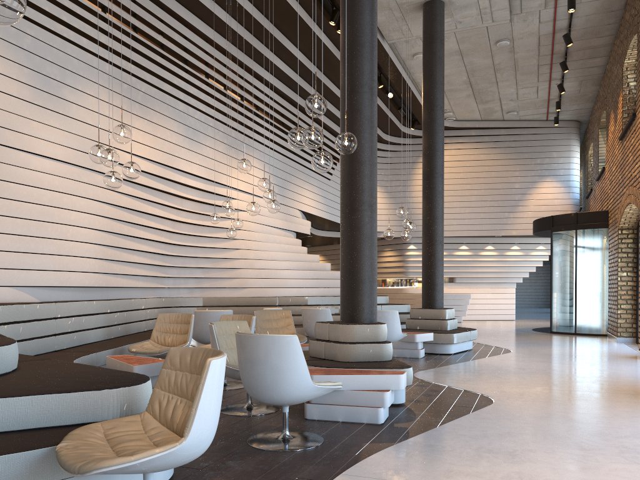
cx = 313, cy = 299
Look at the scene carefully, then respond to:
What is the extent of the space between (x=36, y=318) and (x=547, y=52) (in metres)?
11.5

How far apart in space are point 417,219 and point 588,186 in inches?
207

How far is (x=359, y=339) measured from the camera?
5253 millimetres

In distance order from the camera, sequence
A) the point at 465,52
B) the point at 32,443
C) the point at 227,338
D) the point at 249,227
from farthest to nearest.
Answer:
the point at 465,52 → the point at 249,227 → the point at 227,338 → the point at 32,443

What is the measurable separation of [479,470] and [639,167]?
24.4ft

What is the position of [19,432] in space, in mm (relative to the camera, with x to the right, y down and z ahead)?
(-1379, 623, 2579)

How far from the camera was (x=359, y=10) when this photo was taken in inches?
212

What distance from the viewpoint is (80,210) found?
6.62 meters

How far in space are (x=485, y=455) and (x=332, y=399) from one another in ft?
4.39

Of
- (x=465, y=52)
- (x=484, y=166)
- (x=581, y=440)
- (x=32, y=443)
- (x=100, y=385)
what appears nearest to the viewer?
(x=32, y=443)

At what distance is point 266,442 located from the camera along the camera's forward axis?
12.2 ft

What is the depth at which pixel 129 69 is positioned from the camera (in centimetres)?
736

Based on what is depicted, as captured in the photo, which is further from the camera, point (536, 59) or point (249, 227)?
point (536, 59)

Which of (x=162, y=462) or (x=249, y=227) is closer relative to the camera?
(x=162, y=462)

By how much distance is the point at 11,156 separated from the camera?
5721 millimetres

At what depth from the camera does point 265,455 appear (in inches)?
137

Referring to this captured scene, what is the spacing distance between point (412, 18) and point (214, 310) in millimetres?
6655

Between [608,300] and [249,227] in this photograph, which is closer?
[249,227]

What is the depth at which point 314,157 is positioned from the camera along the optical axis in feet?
13.8

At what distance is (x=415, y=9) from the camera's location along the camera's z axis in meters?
9.75

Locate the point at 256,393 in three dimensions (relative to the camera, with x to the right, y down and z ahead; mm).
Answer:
(-373, 614, 3607)

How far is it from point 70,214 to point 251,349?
4021 millimetres

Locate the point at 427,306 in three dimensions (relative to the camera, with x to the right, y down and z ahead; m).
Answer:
(1.98, 0.12, 9.57)
